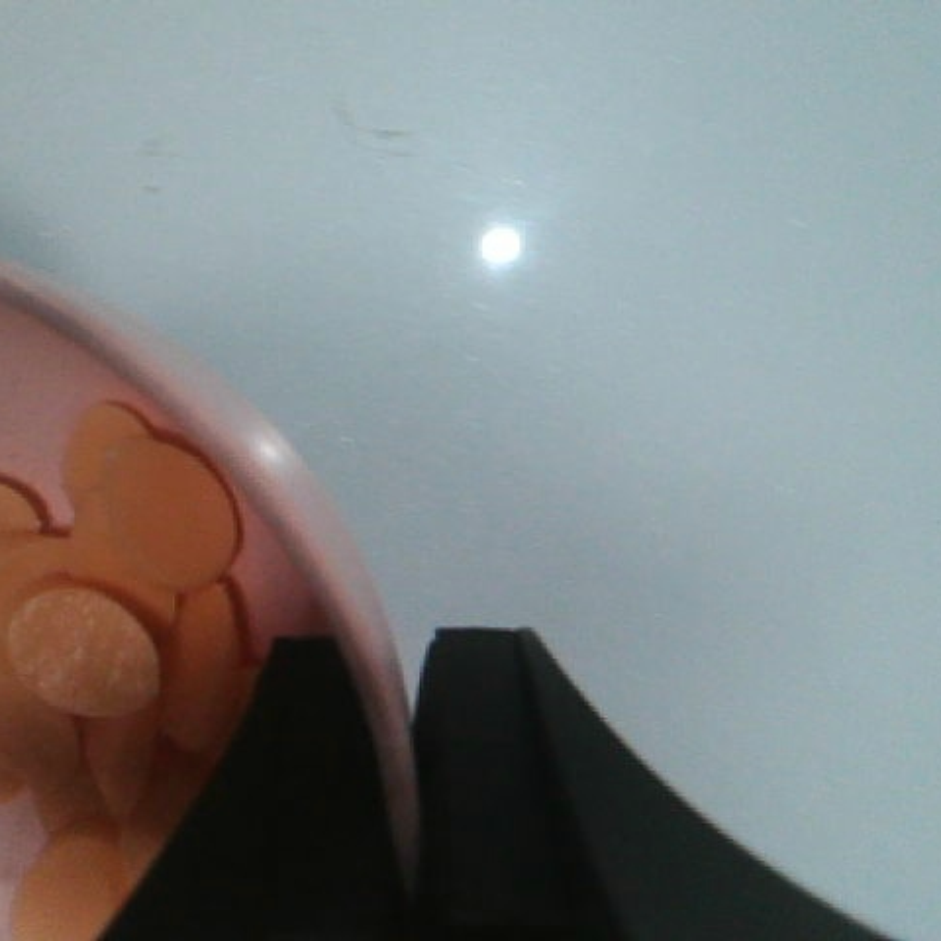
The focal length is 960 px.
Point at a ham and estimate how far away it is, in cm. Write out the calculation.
Location: (57, 649)
Edge pixels: (10, 659), (155, 647)
Size in the image = √((155 - 10)² + (659 - 647)²) = 145 px
Actual size ≈ 2.1 cm
Depth = focal length × actual size / size in the image = 960 × 2.1 / 145 = 13.9 cm
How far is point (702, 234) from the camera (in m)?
0.317
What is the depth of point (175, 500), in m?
0.133
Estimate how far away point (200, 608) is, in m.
0.138
